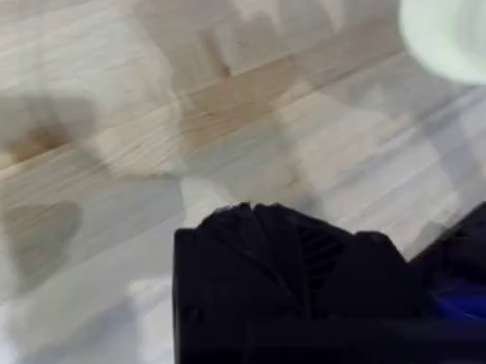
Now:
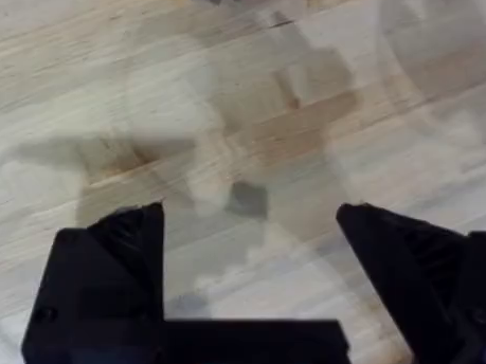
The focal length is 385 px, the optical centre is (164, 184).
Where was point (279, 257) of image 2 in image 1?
hidden
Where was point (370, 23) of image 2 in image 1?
out of view
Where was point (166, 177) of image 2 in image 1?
[77, 166]
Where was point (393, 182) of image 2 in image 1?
[322, 158]
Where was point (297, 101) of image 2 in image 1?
[227, 68]
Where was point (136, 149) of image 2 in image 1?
[33, 131]
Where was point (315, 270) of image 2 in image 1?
hidden
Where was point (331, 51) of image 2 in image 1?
[261, 10]
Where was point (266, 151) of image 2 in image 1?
[196, 129]
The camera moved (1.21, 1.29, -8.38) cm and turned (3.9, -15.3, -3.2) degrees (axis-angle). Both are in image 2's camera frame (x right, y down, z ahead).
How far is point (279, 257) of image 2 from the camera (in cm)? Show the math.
Match in image 1: hidden, so can't triangulate
Depth by eye ≈ 41.1 cm
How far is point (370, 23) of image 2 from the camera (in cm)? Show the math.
Match in image 1: out of view, so can't triangulate
Depth by eye ≈ 42.7 cm
